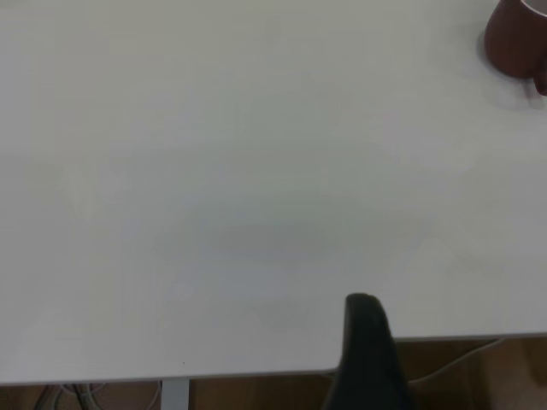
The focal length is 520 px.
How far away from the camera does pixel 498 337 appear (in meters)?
0.460

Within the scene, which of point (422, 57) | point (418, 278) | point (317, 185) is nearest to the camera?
point (418, 278)

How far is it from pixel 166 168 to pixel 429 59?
312mm

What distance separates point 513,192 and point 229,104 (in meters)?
0.300

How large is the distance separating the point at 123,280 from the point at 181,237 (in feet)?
0.211

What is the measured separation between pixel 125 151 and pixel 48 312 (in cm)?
17.1

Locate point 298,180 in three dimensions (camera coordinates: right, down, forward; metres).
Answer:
(0.019, -0.031, 0.521)

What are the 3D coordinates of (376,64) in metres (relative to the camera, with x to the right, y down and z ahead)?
(0.107, -0.163, 0.581)

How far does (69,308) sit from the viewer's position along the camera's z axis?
0.466 metres

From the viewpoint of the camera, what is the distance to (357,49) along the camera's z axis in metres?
0.591

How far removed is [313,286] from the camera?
475 millimetres

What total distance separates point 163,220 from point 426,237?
0.250 m

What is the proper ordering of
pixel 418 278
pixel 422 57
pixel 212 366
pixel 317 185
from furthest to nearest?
pixel 422 57, pixel 317 185, pixel 418 278, pixel 212 366

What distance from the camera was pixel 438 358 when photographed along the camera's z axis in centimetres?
122.8

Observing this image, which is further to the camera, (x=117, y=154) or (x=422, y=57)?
(x=422, y=57)

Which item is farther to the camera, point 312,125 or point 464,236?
point 312,125

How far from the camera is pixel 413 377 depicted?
3.975 ft

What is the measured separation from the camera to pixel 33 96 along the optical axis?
562 mm

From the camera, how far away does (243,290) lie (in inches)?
18.62

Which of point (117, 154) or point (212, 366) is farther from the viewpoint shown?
point (117, 154)

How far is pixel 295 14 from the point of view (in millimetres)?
612

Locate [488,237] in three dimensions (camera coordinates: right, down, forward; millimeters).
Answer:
(196, 24, 496)

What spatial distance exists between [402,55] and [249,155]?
0.690ft
